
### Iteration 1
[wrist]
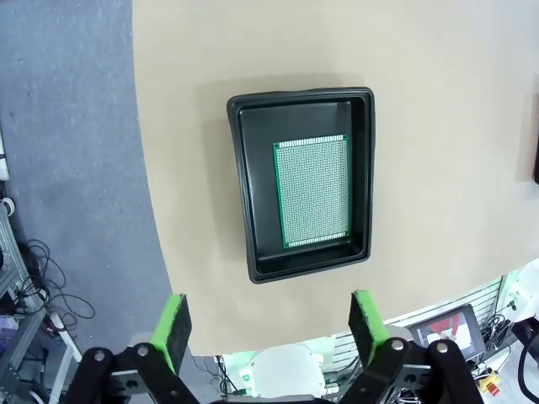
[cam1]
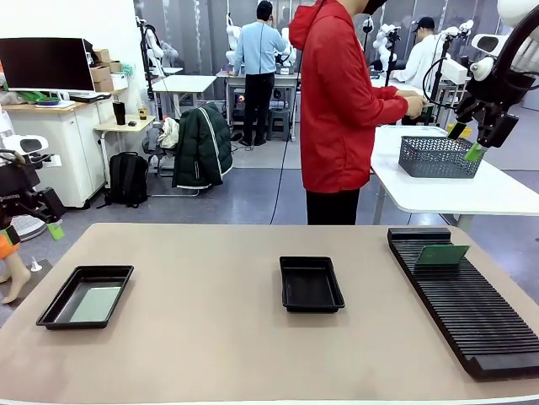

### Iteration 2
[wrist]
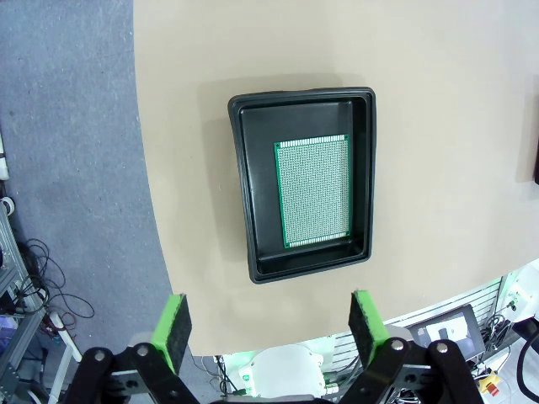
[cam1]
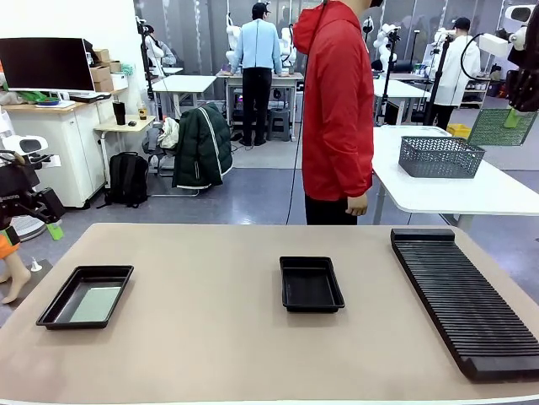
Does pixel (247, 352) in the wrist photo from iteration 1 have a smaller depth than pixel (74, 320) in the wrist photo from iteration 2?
yep
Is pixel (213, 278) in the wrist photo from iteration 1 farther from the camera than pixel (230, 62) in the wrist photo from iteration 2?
yep
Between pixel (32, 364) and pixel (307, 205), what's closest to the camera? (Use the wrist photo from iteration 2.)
pixel (307, 205)
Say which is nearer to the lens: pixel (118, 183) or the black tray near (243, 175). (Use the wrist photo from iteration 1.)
the black tray near (243, 175)
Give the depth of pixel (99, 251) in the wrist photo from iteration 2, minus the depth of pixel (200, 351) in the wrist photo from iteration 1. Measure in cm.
82.1 cm
